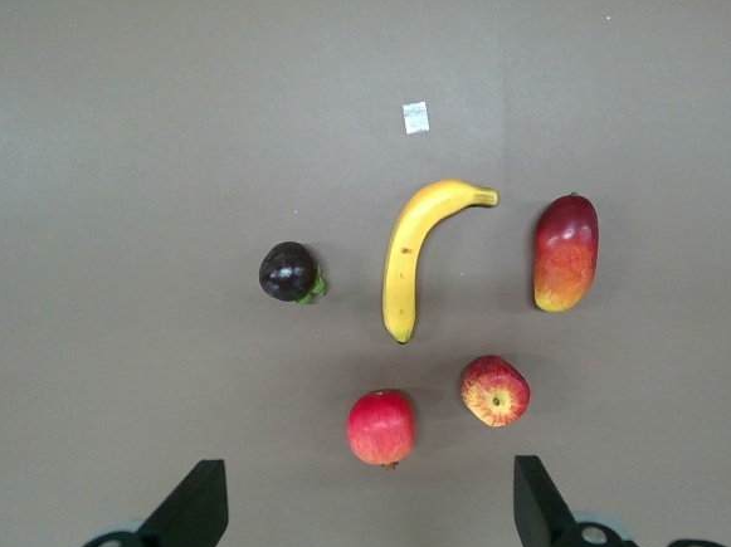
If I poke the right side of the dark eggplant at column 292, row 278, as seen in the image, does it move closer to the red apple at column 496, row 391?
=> No.
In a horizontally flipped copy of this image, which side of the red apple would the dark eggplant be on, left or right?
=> Right.
